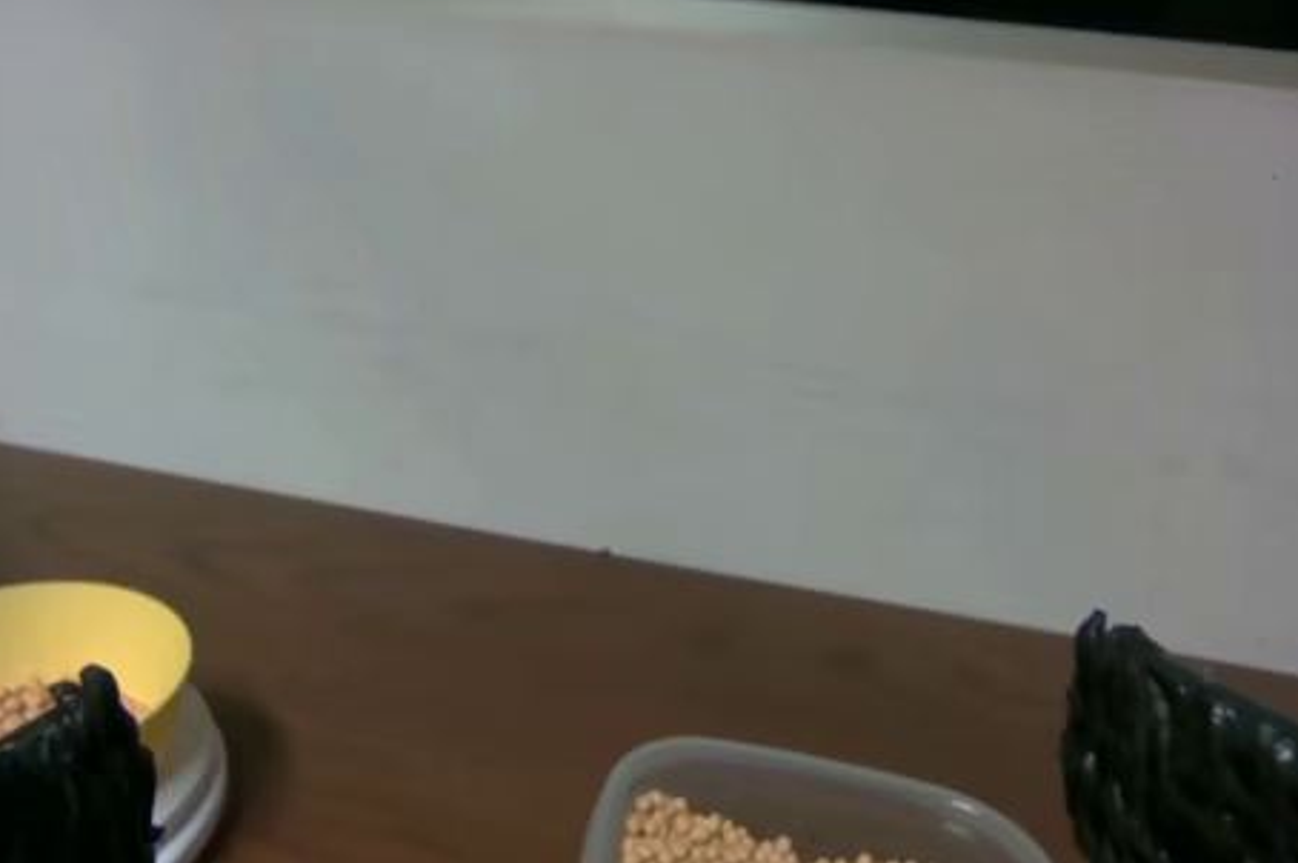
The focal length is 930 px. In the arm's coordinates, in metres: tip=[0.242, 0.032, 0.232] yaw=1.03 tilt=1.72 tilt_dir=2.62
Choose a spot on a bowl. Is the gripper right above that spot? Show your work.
Bowl: at (18, 632)
Going straight down, the gripper lands: below the picture
Gap right in the picture ≈ -0.217 m
Gap up in the picture ≈ 0.260 m
Picture right, in the arm's axes = (cos(yaw), sin(yaw)) = (cos(1.03), sin(1.03)) = (0.515, 0.857)
Picture up, in the arm's axes = (-sin(yaw), cos(yaw)) = (-0.857, 0.515)
Move = gap right * picture right + gap up * picture up = -0.217 * (0.515, 0.857) + 0.260 * (-0.857, 0.515) = (-0.335, -0.052) m
Goal = tip + move = (0.242, 0.032) + (-0.335, -0.052) = (-0.093, -0.020) m
Length of the move = sqrt((-0.335)^2 + (-0.052)^2) = 0.339 m
Lined up (within 0.02 m)? 0.339 >= 0.02, so no
